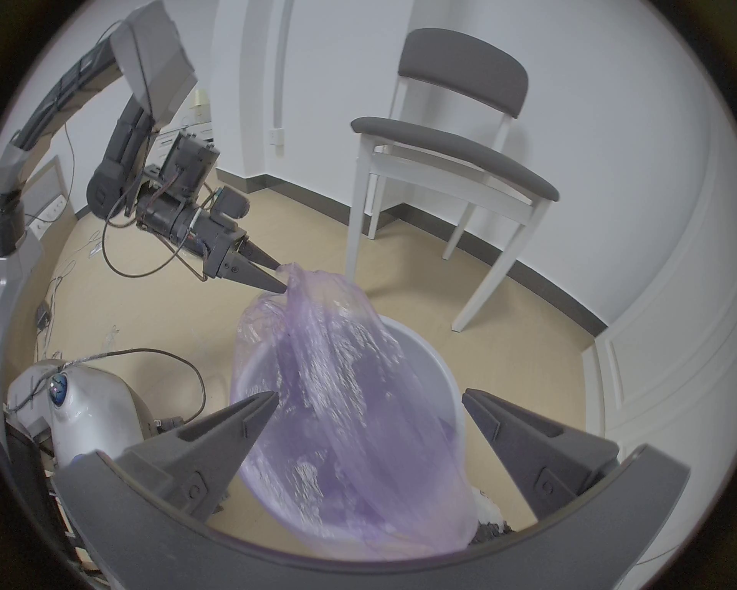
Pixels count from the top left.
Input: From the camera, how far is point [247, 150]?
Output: About 83.9 cm
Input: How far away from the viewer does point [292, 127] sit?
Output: About 72.9 cm
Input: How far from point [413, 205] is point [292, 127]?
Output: About 70.3 cm
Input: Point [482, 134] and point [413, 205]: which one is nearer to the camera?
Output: Point [482, 134]
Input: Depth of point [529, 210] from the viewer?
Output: About 29.0 cm
